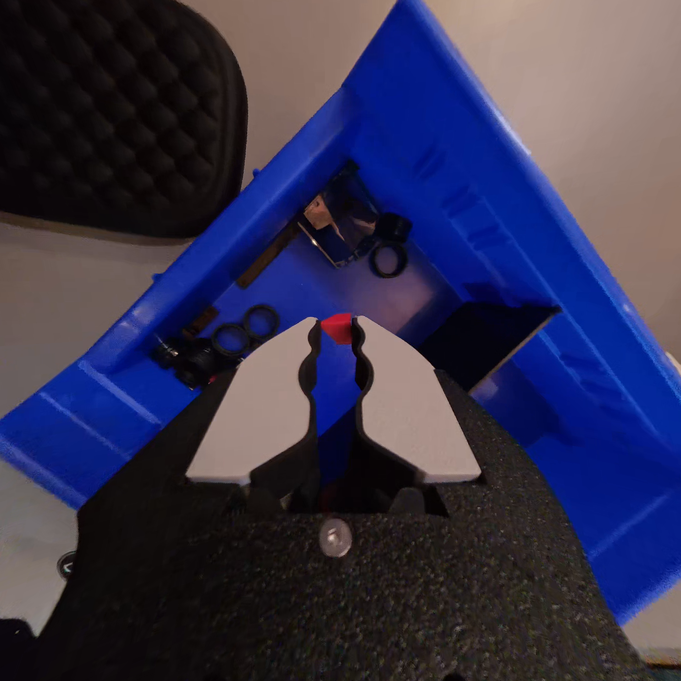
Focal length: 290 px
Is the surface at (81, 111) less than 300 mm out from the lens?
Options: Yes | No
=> Yes
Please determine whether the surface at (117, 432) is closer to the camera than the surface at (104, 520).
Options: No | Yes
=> No
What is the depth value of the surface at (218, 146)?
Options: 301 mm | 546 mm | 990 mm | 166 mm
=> 166 mm
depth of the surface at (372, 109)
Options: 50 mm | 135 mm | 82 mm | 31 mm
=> 135 mm
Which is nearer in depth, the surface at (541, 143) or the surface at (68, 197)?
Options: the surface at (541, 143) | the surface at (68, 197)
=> the surface at (68, 197)
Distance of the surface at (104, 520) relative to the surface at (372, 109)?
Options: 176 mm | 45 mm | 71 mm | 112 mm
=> 176 mm
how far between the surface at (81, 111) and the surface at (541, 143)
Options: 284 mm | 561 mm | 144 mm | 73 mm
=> 284 mm
